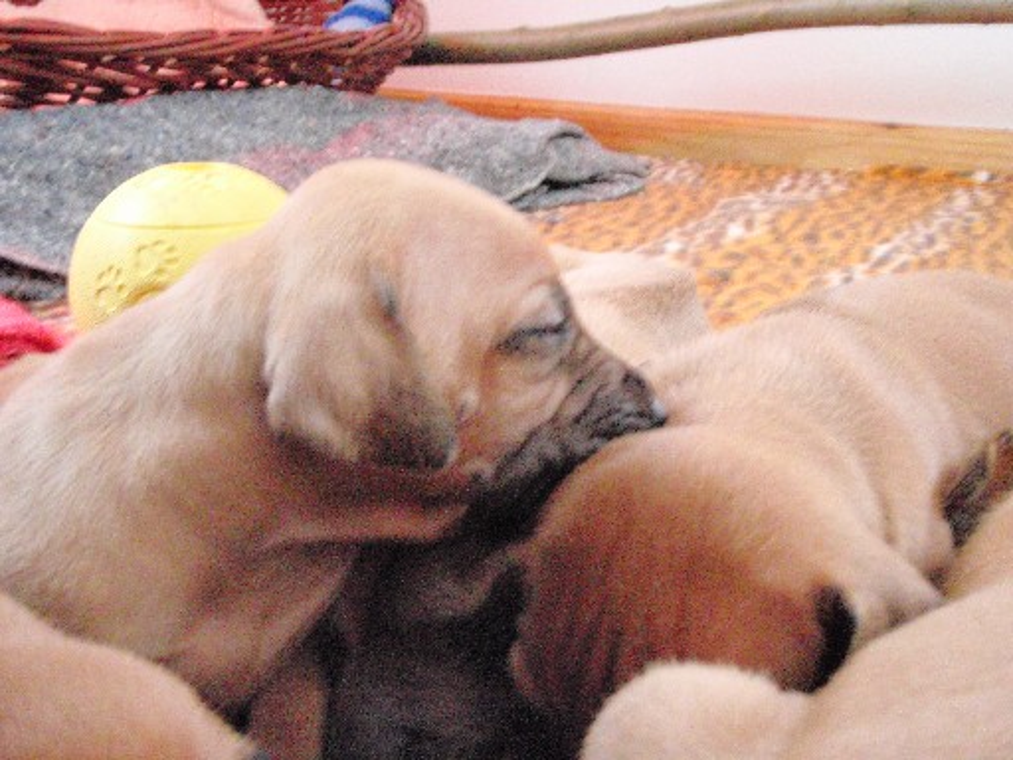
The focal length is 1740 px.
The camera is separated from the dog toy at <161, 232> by 64.2 centimeters.
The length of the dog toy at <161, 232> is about 8.3 centimeters.
